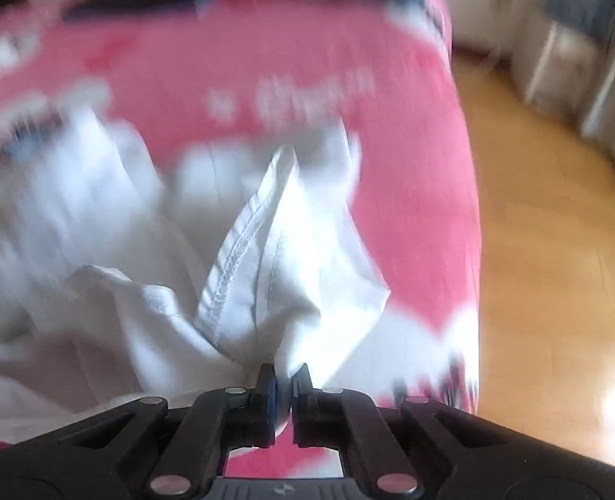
Which sits closer to the camera, point (x=326, y=22) or point (x=565, y=154), in this frame? Tell me briefly.

Point (x=326, y=22) is nearer.

Which sits closer to the camera, point (x=485, y=11) or point (x=566, y=236), in this frame? Tell me briefly.

Point (x=566, y=236) is nearer.

Which sits closer to the camera, point (x=538, y=28) or point (x=478, y=73), in this frame? Tell me briefly.

Point (x=538, y=28) is nearer.

Let me know the depth of point (x=510, y=57). Use meters. Tell me briefly.

1.41 metres or so.

